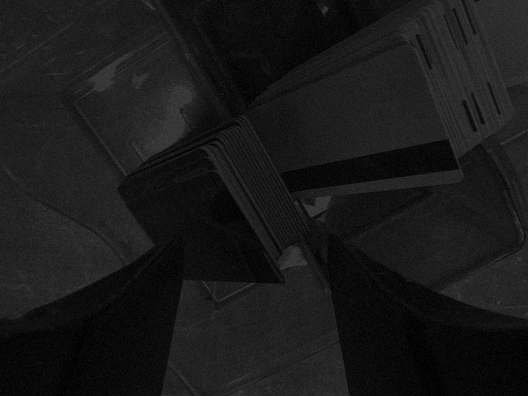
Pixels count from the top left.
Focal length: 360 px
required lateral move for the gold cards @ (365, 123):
Right.
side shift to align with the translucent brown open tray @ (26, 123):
12 cm to the left.
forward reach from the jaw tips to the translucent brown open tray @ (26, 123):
7 cm.
